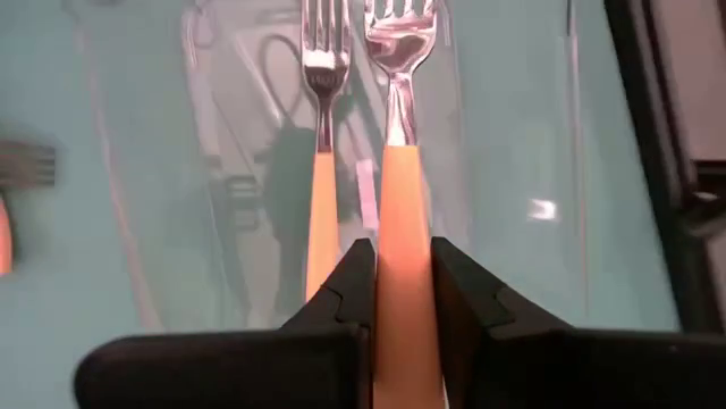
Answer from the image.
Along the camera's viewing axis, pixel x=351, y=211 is two hundred ten millimetres out.
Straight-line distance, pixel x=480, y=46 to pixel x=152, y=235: two hundred fifteen millimetres.
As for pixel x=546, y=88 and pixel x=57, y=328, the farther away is pixel x=546, y=88.
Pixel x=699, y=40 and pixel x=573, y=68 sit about ninety millimetres from each other.
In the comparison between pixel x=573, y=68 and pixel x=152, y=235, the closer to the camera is pixel x=152, y=235.
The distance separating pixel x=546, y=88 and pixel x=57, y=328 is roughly three hundred eleven millimetres.
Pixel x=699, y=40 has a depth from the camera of two hundred thirty-eight millimetres.
